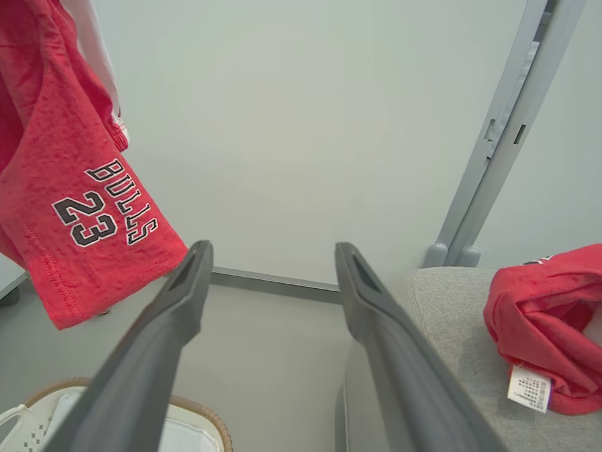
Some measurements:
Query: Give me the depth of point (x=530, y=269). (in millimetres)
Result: Approximately 244 mm.
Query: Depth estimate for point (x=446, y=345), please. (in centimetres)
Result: Approximately 32.3 cm.
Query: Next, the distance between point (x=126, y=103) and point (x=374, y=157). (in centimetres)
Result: Approximately 50.9 cm.
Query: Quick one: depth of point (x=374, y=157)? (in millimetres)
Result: Approximately 621 mm.
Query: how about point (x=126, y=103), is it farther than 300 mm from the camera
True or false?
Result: True.
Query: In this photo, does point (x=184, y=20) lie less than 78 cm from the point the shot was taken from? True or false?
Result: True.
